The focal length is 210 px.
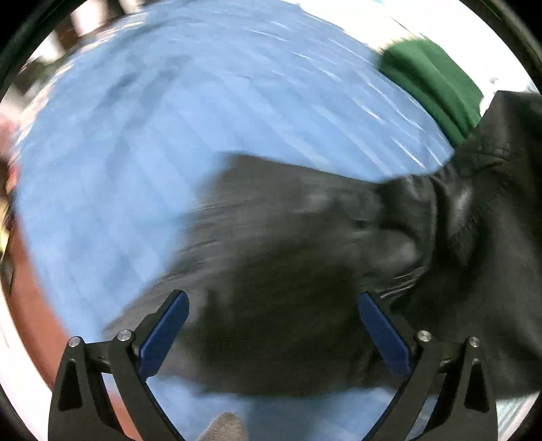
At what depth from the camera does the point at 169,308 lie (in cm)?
8.8

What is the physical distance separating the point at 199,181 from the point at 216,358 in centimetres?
17.0

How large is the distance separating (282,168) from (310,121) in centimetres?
8.1

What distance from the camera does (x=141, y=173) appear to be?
0.19 meters

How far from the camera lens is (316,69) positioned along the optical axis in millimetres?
254

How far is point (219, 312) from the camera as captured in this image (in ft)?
0.55

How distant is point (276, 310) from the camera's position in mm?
172

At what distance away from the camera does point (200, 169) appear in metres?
0.20

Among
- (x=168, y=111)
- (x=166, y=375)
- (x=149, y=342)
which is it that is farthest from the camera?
(x=168, y=111)

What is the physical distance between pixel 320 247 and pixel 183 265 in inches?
5.11

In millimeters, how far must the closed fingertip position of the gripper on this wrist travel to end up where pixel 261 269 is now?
52

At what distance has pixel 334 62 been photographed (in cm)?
26.6

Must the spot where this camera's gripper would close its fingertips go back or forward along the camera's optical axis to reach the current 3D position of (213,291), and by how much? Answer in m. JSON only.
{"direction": "forward", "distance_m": 0.040}

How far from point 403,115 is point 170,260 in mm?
406

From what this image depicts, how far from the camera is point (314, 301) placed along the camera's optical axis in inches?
6.96

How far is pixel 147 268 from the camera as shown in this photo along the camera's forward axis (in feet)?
0.57

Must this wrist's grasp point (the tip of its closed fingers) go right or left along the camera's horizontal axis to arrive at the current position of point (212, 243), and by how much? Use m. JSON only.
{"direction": "left", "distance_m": 0.055}

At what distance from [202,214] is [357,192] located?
0.17 m

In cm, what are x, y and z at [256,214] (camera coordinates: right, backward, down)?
(-1.6, -19.5, -1.3)

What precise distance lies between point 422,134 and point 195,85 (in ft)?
1.24

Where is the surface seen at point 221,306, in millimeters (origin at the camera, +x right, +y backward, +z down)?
(-45, -168, 68)

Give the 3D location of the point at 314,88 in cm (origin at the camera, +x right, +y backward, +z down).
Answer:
(5.9, -24.4, -20.1)

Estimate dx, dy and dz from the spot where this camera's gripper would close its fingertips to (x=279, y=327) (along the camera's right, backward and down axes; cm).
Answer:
(0.6, -3.6, 5.1)

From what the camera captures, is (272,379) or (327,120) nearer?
(272,379)

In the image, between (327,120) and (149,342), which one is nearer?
(149,342)

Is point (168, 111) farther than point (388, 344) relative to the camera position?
Yes

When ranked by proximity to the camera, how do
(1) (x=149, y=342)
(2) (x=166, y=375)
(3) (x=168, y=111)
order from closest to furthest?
(1) (x=149, y=342) → (2) (x=166, y=375) → (3) (x=168, y=111)
